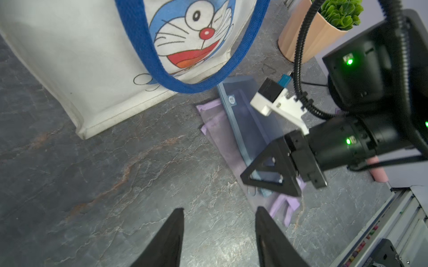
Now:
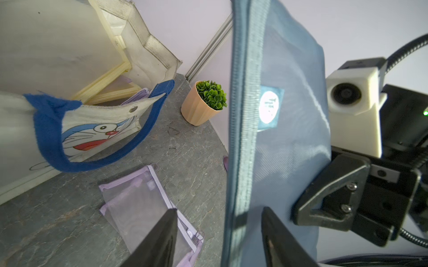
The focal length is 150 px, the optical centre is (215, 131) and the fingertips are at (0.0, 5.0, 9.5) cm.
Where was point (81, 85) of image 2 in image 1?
out of view
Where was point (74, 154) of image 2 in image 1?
[170, 70]
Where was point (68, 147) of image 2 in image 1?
[162, 55]
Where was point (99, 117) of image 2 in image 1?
out of view
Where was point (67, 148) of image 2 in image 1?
[162, 57]
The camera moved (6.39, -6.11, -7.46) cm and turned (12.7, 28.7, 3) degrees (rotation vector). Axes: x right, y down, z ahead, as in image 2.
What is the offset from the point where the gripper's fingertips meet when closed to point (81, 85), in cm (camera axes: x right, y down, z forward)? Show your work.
Same point in image 1: out of view, so can't triangulate
Depth ≈ 21.9 cm
Right of the camera ≈ -19.6 cm
Down from the camera ≈ -6.3 cm
From the fingertips = (right, down, depth) − fingertips = (-19.6, -6.3, 21.9) − (0.0, 5.0, 9.5) = (-19.6, -11.3, 12.4) cm
If I closed now, would that point be between the fingertips? no
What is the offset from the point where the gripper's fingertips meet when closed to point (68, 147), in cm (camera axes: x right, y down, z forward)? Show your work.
Same point in image 1: (162, 55)
Lens distortion: small
Without the rotation = (162, 55) rotated by (-12.7, -28.7, -3) degrees = (56, 79)
Parallax in y = 79 − 147 = -68 px
Pixels from centre = 79 − 131 = -52 px
Depth = (focal length × move down − pixels from centre × move ahead) ÷ parallax = (150 × (-6.11) − (-52) × (-7.46)) ÷ (-68) = (-916.5 − 387.92) ÷ (-68) = -1304.42 ÷ (-68) = 19.2 cm
Right of the camera ≈ -18.9 cm
Down from the camera ≈ 1.9 cm
From the fingertips = (right, down, depth) − fingertips = (-18.9, 1.9, 19.2) − (0.0, 5.0, 9.5) = (-18.9, -3.1, 9.7) cm
If I closed now, would that point be between the fingertips? no
